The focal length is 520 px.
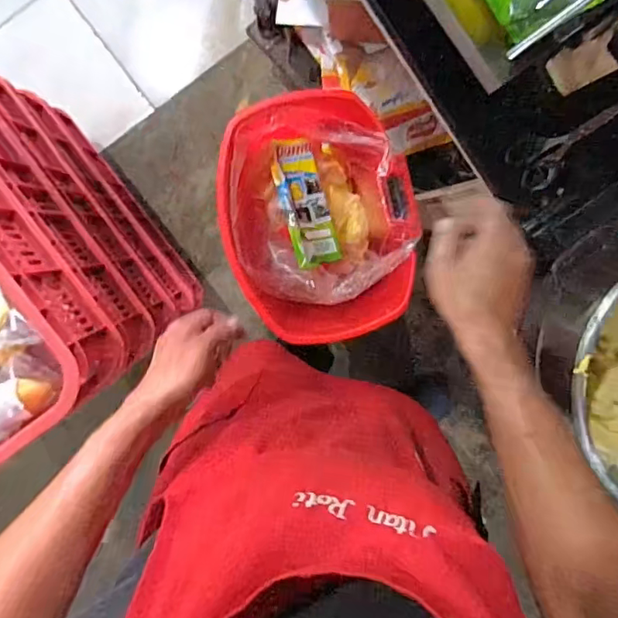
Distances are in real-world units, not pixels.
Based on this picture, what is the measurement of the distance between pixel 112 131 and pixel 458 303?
1.217 m

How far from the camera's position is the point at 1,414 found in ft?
1.992

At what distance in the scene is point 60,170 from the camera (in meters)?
0.929

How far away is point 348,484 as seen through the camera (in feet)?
1.288

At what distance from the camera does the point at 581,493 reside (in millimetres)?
416

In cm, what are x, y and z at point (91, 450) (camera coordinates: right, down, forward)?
(-18.5, 11.8, 47.1)

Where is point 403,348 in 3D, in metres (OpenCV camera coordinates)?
(0.251, 0.098, 1.386)

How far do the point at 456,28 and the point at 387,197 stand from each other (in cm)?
42.6

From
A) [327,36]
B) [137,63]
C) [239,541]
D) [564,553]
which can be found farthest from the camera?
[137,63]

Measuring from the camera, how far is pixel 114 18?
4.404 ft

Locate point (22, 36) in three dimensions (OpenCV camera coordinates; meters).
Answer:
(-0.732, -0.701, 1.303)

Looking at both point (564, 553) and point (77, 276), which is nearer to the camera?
point (564, 553)

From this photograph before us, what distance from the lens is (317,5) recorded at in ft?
3.220

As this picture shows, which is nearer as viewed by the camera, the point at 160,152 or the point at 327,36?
the point at 327,36

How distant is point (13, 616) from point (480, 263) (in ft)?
1.483

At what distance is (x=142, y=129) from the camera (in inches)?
53.95

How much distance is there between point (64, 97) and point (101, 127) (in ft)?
0.369

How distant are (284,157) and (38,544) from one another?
2.086 feet

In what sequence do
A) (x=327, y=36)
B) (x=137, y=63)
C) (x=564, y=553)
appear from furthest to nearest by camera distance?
1. (x=137, y=63)
2. (x=327, y=36)
3. (x=564, y=553)

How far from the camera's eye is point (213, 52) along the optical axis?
4.493 ft

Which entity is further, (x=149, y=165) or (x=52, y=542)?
(x=149, y=165)

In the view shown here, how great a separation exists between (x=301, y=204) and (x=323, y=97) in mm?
177

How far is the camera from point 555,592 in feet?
1.365
